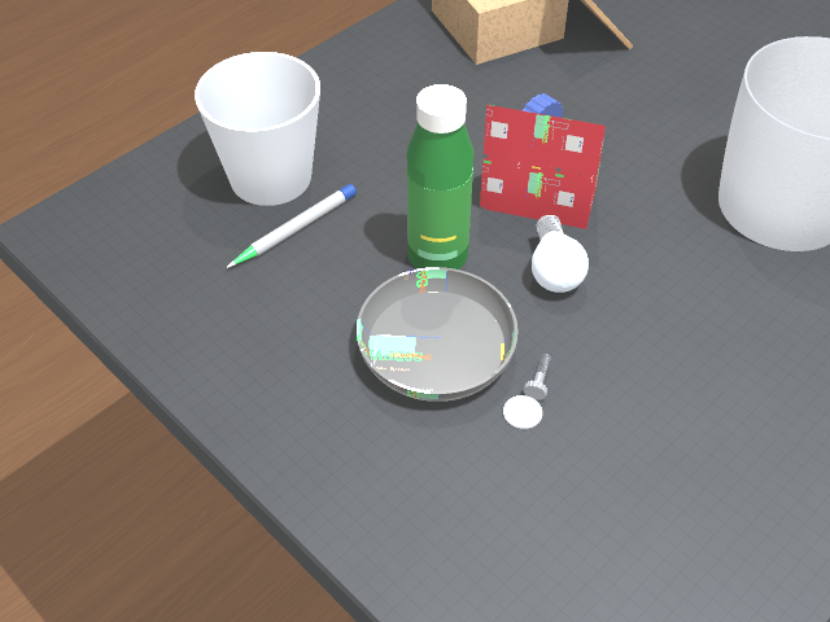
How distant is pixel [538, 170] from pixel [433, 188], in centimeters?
9.7
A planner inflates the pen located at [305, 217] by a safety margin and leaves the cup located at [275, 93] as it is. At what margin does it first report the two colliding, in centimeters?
1.9
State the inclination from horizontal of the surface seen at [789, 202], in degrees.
86
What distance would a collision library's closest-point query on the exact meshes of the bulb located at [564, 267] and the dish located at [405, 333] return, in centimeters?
3.0
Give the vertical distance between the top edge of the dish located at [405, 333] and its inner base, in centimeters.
1.6
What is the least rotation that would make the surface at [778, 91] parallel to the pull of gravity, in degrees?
3
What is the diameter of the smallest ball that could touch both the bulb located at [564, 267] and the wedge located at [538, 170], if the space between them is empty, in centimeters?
1.7
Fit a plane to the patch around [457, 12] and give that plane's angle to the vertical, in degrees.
0
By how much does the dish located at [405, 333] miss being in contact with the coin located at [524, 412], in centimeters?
1.5
